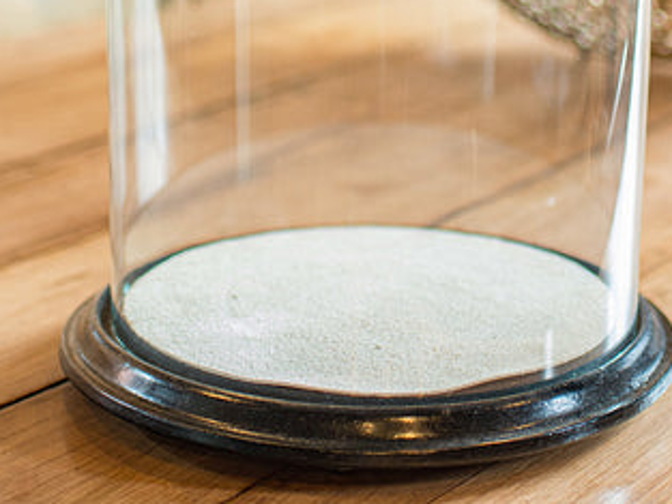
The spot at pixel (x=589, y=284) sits 109.7 cm from the camera.
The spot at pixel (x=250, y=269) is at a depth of 110.3 cm.
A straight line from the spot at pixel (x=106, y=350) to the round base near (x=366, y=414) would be 13.2 cm long.
